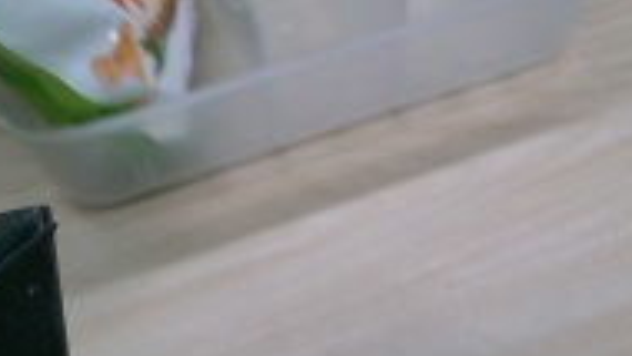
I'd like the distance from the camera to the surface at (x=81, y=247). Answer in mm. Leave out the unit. 263
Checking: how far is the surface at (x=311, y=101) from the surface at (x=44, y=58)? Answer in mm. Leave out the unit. 88
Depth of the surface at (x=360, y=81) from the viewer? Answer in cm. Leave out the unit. 26.2
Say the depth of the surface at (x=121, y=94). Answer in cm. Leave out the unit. 24.2
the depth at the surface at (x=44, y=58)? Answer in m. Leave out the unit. 0.229
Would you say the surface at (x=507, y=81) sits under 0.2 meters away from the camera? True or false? false
